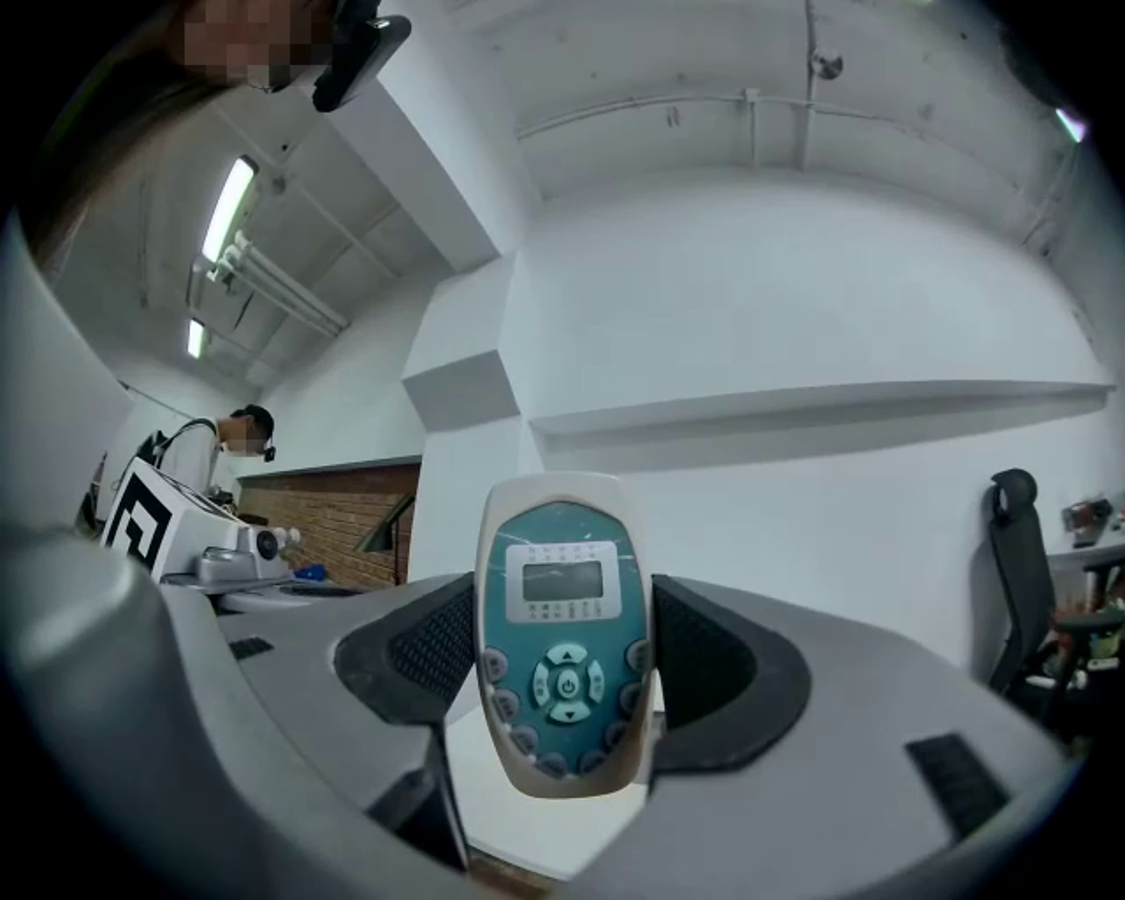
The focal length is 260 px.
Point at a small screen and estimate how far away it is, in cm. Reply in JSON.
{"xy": [563, 580], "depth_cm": 7.7}
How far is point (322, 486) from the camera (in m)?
1.430
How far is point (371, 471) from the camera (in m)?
1.251
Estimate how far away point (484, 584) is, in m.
0.077
